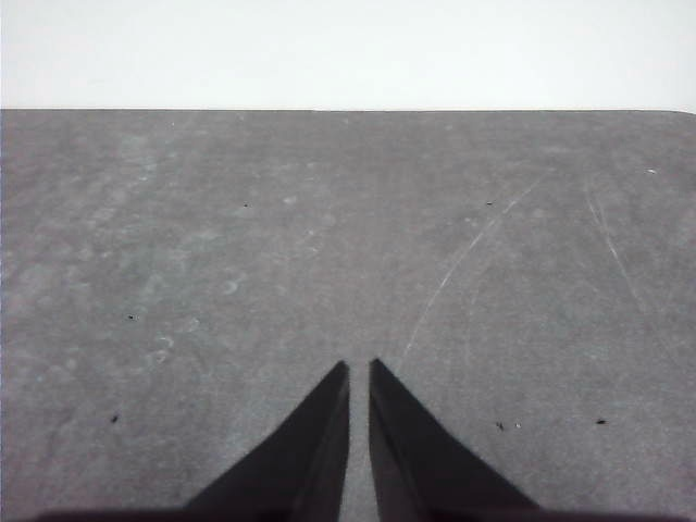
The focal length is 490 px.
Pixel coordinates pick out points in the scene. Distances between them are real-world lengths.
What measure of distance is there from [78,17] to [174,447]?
589 millimetres

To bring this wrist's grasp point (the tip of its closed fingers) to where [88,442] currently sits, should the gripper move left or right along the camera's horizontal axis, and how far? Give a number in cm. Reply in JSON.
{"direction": "left", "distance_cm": 13.1}

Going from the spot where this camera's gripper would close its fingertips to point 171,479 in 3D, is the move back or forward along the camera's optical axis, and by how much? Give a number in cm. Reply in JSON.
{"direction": "forward", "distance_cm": 10.2}

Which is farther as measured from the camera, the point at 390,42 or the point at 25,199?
the point at 390,42

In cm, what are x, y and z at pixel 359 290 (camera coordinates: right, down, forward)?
(0.2, 2.2, 34.4)

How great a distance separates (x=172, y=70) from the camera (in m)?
0.64

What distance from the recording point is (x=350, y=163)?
20.84 inches

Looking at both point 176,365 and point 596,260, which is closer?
point 176,365

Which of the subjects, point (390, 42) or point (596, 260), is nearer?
point (596, 260)

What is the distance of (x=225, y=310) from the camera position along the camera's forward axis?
1.062ft

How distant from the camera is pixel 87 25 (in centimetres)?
60.8

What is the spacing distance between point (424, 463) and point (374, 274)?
0.935ft

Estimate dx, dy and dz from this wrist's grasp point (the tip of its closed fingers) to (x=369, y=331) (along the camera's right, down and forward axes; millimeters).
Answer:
(7, 16, 186)

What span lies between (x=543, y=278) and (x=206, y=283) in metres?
0.24

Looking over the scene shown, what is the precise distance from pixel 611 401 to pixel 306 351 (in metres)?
0.17

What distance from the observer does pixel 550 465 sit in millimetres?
233

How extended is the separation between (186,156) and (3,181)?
0.17 metres

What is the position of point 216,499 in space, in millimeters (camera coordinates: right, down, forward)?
(-19, 33, 68)

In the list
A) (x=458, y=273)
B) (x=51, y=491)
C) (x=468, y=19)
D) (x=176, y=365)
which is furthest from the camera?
(x=468, y=19)

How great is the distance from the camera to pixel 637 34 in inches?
24.59

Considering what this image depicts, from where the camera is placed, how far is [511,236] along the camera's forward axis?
16.06 inches

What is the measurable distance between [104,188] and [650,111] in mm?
708

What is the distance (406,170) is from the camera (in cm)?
51.7

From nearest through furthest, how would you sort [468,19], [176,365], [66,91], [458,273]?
[176,365] < [458,273] < [468,19] < [66,91]

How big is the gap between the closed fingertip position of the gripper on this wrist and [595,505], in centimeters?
16.2

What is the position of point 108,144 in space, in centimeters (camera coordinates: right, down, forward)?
(-28.5, -13.3, 56.5)

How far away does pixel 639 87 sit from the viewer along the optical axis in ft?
2.18
